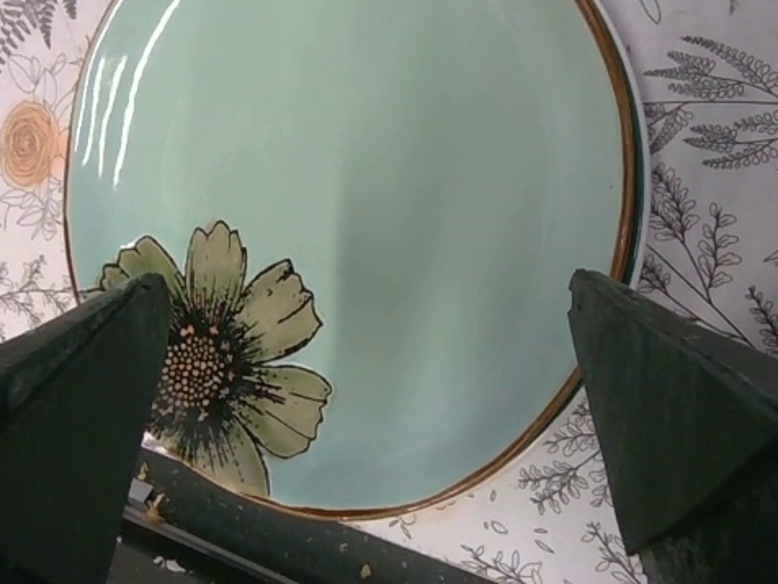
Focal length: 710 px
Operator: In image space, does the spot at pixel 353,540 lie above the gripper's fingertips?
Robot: no
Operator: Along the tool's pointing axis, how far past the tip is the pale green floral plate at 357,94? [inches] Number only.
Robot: 4.0
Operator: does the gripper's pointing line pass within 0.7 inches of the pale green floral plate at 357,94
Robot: no
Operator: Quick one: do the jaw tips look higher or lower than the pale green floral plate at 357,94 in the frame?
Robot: lower
